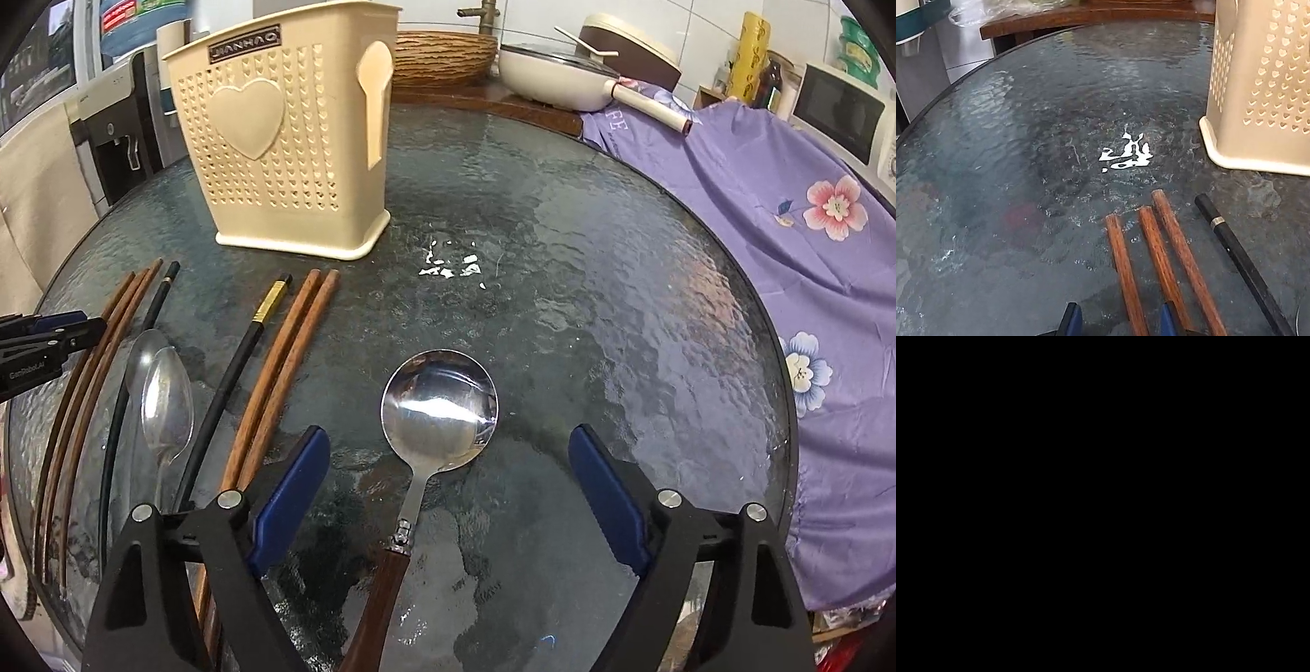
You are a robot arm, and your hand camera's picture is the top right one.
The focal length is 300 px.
In camera coordinates, point (1188, 215) has a depth of 6.4 inches.
The camera sees the holder @ (1304, 90) at a depth of 5.5 inches.
The actual distance between the table @ (979, 200) and the holder @ (1304, 90) is close to 8.4 inches.
